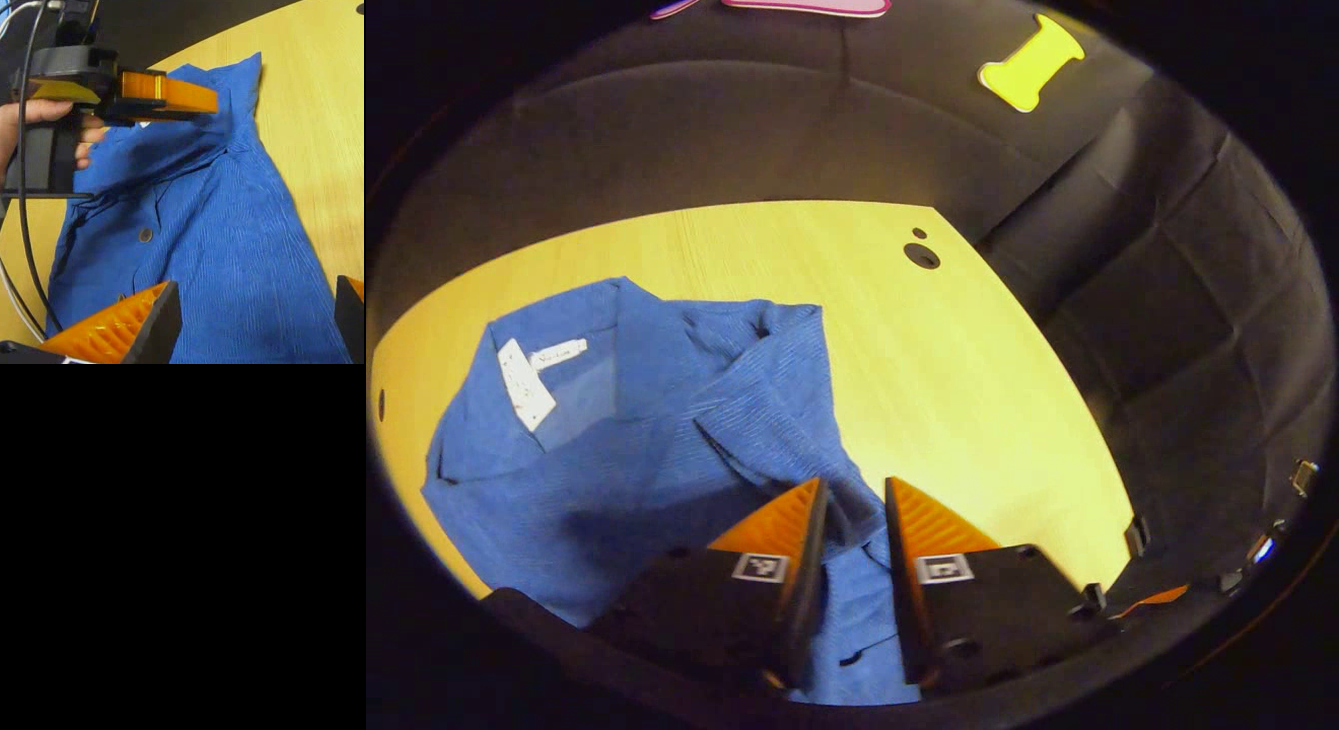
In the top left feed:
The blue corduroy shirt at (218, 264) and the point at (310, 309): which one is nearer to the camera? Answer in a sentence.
Weighing the blue corduroy shirt at (218, 264) against the point at (310, 309) for camera distance, the nearer is the point at (310, 309).

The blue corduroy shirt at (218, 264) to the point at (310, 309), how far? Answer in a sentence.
The distance separating the blue corduroy shirt at (218, 264) and the point at (310, 309) is roughly 11.0 centimetres.

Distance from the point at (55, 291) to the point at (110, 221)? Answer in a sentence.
In the real scene, the point at (110, 221) and the point at (55, 291) are separated by 17.0 centimetres, point to point.

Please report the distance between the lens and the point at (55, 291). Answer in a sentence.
From the viewpoint of this photo, the point at (55, 291) is 47.4 centimetres away.

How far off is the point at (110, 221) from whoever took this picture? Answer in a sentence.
The distance between the lens and the point at (110, 221) is 48.1 centimetres.

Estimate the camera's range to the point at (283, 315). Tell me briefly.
The depth of the point at (283, 315) is 24.4 centimetres.

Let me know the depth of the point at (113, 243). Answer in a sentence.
From where the picture was taken, the point at (113, 243) is about 45.0 centimetres away.

